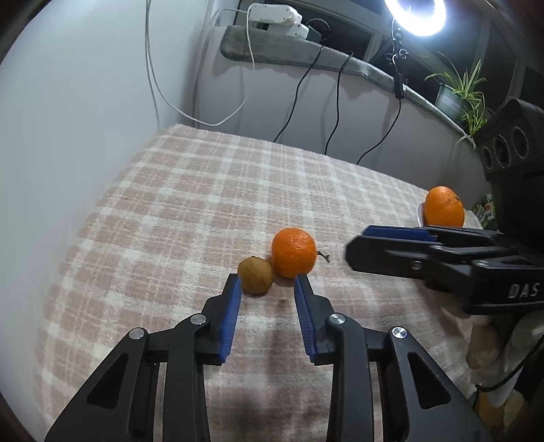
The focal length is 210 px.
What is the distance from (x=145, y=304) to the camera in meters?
0.114

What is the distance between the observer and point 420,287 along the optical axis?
0.178 metres

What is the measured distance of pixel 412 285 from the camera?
0.587 ft

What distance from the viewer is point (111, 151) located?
168 millimetres

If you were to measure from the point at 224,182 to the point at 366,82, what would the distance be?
42.3 cm

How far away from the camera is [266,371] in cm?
10.6

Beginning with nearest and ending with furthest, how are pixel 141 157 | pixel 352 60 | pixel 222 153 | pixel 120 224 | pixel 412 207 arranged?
pixel 120 224
pixel 141 157
pixel 222 153
pixel 412 207
pixel 352 60

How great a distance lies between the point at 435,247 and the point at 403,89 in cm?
48.1

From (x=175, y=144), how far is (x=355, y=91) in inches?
16.19

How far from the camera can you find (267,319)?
13.1 cm

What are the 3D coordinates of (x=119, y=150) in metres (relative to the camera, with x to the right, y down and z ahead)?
(-0.169, -0.087, 0.183)

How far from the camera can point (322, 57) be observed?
32.7 cm

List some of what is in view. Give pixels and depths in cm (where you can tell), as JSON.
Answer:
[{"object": "small orange tangerine", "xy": [293, 252], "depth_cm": 14.0}, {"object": "grey ledge", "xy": [306, 51], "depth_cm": 32.0}, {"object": "white wall", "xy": [68, 119]}, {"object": "potted plant", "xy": [456, 99]}, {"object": "large orange", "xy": [444, 211], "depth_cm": 19.6}, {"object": "checked tablecloth", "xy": [190, 211], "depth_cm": 18.1}]

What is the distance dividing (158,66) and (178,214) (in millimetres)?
224

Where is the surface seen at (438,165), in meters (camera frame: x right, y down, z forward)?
(0.569, -0.203, 0.507)

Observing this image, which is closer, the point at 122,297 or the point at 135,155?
the point at 122,297

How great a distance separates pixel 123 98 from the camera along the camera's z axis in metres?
0.155

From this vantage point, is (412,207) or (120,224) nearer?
(120,224)
